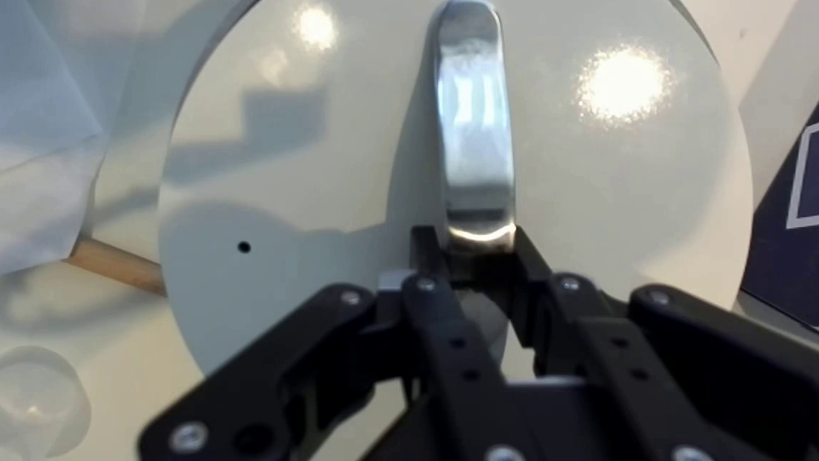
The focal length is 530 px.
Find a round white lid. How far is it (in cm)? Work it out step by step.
Position in the image: (300, 185)
Edge pixels: (165, 171), (729, 102)
Apparent size = sqrt((729 - 165)**2 + (171 - 102)**2) = 568 px
Real size ~ 19.4 cm
Distance = focal length * real size / apparent size = 530 * 19.4 / 568 = 18.1 cm
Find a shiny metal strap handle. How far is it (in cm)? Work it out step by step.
Position in the image: (472, 108)
Edge pixels: (440, 127), (509, 122)
Apparent size = sqrt((509 - 440)**2 + (127 - 122)**2) = 69 px
Real size ~ 2.1 cm
Distance = focal length * real size / apparent size = 530 * 2.1 / 69 = 16.1 cm
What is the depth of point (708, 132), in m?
0.182
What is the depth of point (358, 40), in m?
0.173
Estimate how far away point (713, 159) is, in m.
0.185
